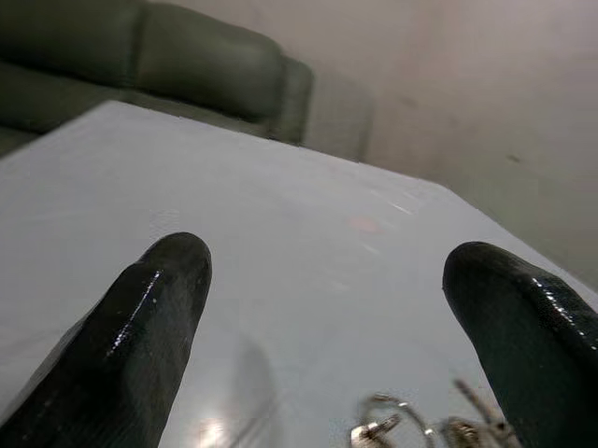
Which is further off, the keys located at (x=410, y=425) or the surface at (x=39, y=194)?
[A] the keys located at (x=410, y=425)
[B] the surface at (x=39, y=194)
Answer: B
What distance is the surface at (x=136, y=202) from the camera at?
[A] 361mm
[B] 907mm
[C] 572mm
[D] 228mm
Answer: A
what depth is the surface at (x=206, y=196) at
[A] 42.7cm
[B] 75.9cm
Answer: A
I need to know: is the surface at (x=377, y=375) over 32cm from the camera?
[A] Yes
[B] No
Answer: B
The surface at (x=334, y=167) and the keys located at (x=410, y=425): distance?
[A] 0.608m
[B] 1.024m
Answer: A
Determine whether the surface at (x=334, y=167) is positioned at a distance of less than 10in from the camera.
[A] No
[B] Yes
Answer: A
